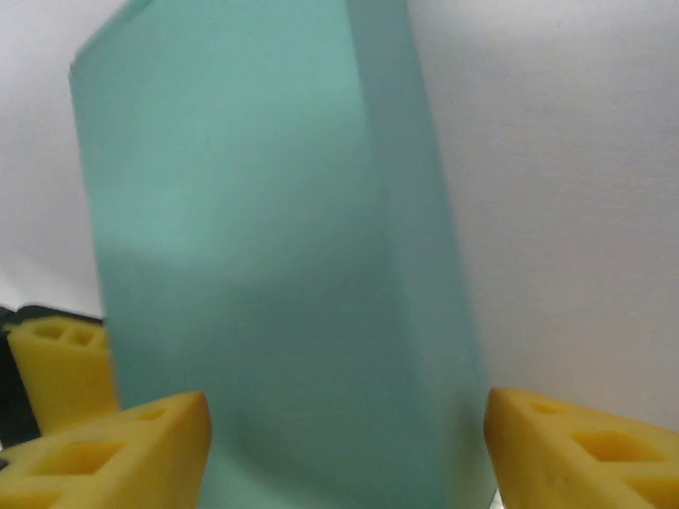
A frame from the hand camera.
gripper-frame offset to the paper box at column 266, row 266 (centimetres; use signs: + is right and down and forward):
[-2, -3, 2]
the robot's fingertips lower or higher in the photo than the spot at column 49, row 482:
higher
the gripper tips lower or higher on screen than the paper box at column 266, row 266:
lower
